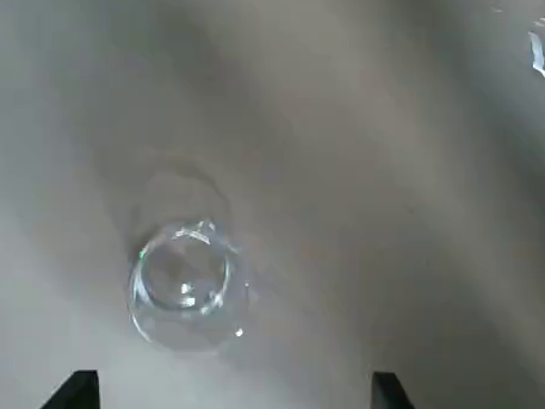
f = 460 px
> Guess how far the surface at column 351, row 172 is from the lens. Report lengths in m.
About 0.482 meters.
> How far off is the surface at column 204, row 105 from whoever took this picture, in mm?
The surface at column 204, row 105 sits about 444 millimeters away.
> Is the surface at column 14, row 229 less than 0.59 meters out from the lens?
yes
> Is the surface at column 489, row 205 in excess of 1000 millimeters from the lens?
no
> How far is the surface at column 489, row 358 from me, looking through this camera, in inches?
I'd estimate 20.6 inches.
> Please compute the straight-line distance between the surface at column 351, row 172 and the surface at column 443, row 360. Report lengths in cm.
Looks like 23.5 centimeters.
